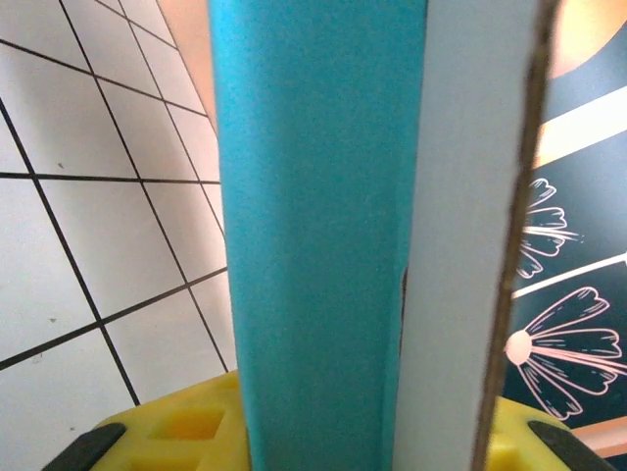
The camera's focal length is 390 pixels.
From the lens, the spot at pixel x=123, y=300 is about 263 millimetres away.
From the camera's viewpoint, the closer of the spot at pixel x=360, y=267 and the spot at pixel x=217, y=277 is the spot at pixel x=360, y=267.
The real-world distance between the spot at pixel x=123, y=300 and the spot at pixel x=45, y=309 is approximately 56 millimetres.
